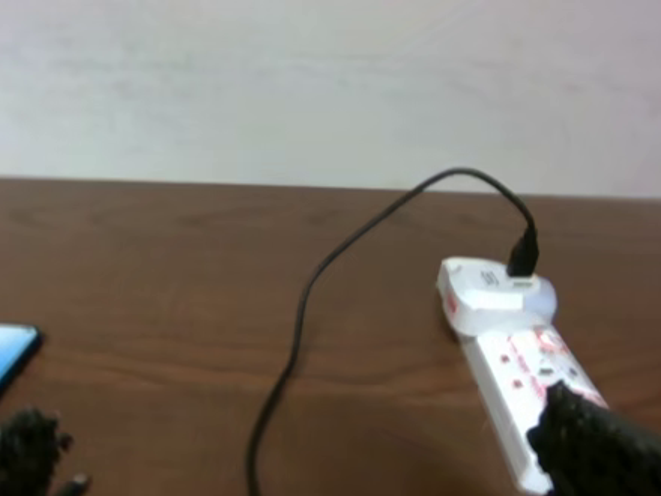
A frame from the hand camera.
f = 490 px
- Suppose the picture is shown in a mirror. Does the white adapter then appear on the left?
- Yes.
- A crop window starts centred on the image; to bring it closer to the white adapter, should it slide right or left?
- Right.
